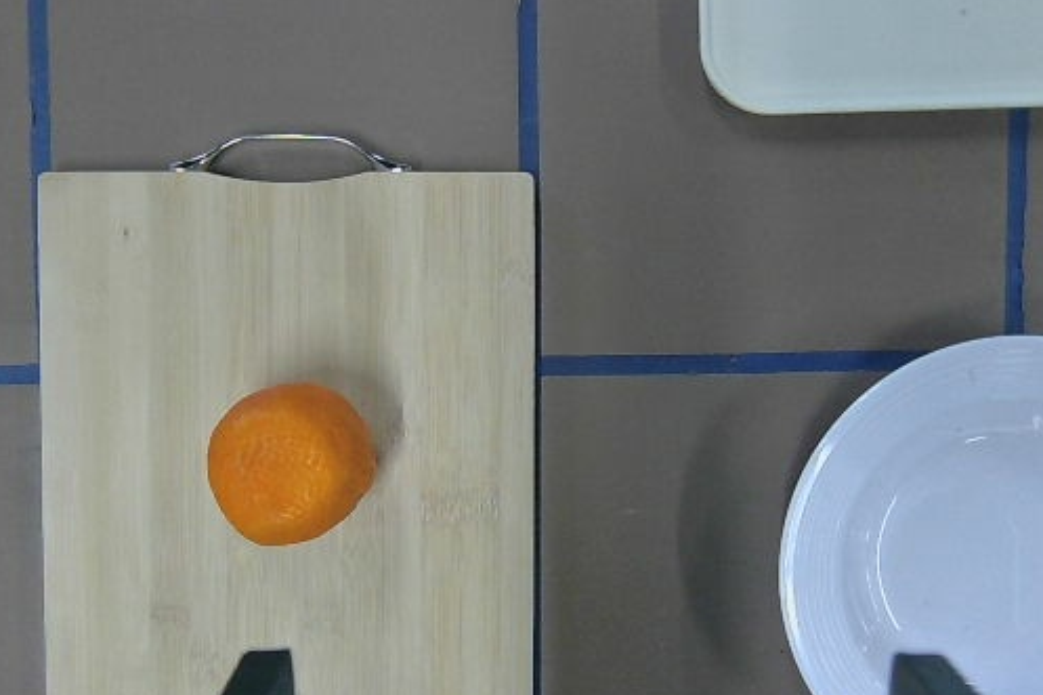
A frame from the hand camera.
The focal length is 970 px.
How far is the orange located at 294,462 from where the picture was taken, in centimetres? That's 41.9 centimetres.
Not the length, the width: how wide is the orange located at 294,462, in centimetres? About 7.4 centimetres.
